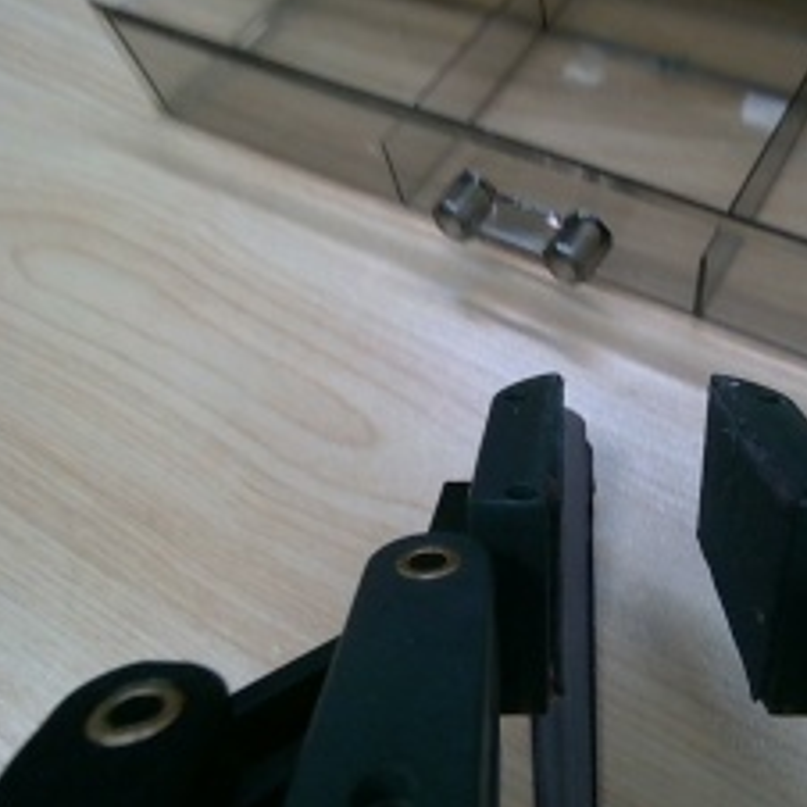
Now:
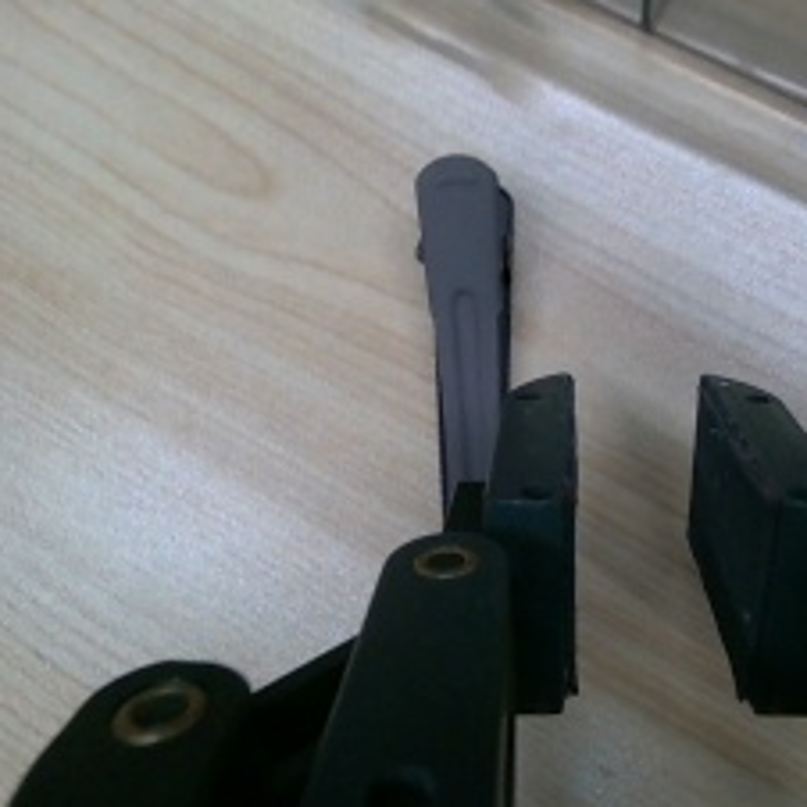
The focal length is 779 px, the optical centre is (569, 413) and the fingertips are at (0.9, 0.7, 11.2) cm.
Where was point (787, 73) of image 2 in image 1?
out of view
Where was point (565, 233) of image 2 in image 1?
[637, 475]
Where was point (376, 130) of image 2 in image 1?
[470, 393]
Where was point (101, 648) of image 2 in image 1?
out of view
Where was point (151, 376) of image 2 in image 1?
[249, 606]
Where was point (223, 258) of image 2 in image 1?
[328, 499]
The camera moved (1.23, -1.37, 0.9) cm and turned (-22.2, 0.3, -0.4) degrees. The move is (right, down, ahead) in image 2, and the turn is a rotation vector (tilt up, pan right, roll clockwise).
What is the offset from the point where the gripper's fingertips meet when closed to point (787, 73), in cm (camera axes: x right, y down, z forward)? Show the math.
In image 1: out of view, so can't triangulate
Depth: about 12.5 cm
Right of the camera = (x - centre x) * depth / focal length = (787 - 569) * 12.5 / 779 = 3.5 cm
Down from the camera = (y - centre y) * depth / focal length = (73 - 413) * 12.5 / 779 = -5.5 cm
From the fingertips = (right, down, depth) - fingertips = (3.5, -5.5, 12.5) - (0.9, 0.7, 11.2) = (2.6, -6.2, 1.3) cm
Is that point where the fingertips would close? no
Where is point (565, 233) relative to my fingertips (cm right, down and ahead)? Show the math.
In image 1: (637, 475)
Lens distortion: small
Without the rotation = (637, 475) rotated by (22.2, -0.3, 0.4) degrees = (637, 166)
Shift in x = 637 - 565 = 72 px
Pixels from centre = 637 - 569 = 68 px
Depth = (focal length * move right - pixels from centre * move ahead) / shift = (779 * 1.23 - 68 * 0.9) / 72 = (958.17 - 61.2) / 72 = 896.97 / 72 = 12.5 cm
Right of the camera = (x - centre x) * depth / focal length = (565 - 569) * 12.5 / 779 = -0.1 cm
Down from the camera = (y - centre y) * depth / focal length = (233 - 413) * 12.5 / 779 = -2.9 cm
From the fingertips = (right, down, depth) - fingertips = (-0.1, -2.9, 12.5) - (0.9, 0.7, 11.2) = (-1.0, -3.6, 1.3) cm
Is that point where the fingertips would close? no
